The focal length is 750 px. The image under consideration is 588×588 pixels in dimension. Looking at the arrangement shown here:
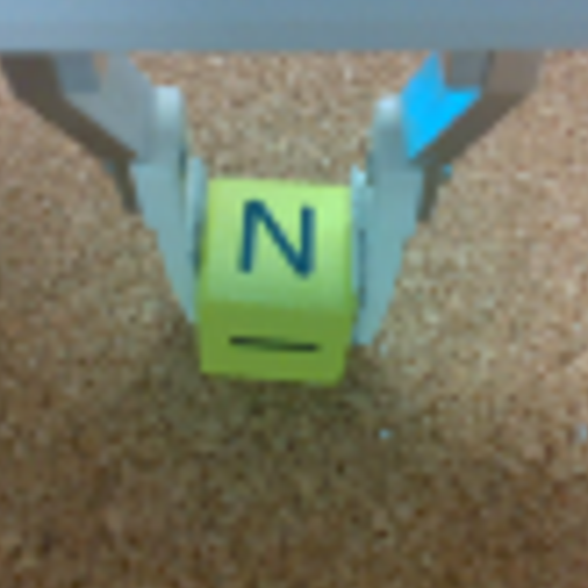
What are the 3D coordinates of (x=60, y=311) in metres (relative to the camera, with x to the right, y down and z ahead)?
(-0.057, 0.004, 0.185)

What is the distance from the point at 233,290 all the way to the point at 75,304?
1.85 inches

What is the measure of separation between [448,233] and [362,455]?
0.232 ft

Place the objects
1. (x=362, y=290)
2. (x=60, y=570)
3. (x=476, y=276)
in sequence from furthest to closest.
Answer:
1. (x=476, y=276)
2. (x=362, y=290)
3. (x=60, y=570)

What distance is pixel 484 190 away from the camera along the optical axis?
0.218 m

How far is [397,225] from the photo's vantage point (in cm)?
15.5

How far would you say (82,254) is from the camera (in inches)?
7.65

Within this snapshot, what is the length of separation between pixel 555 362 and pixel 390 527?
0.061m

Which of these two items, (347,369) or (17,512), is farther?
(347,369)

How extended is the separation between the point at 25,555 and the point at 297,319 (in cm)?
7.3

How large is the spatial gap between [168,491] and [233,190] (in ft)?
0.223

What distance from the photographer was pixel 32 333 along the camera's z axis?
0.593 feet

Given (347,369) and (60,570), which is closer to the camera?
(60,570)

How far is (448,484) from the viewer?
16.9cm

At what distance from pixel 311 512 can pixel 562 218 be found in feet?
0.368

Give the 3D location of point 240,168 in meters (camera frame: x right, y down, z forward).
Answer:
(-0.015, -0.036, 0.215)

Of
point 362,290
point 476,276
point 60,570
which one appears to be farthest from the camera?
point 476,276

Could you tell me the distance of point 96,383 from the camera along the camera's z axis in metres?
0.175

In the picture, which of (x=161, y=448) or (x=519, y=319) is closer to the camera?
(x=161, y=448)

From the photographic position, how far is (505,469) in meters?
0.171

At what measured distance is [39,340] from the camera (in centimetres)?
18.0

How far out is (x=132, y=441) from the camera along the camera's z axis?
16.8 centimetres

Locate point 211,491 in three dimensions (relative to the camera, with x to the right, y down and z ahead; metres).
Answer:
(-0.018, 0.043, 0.163)
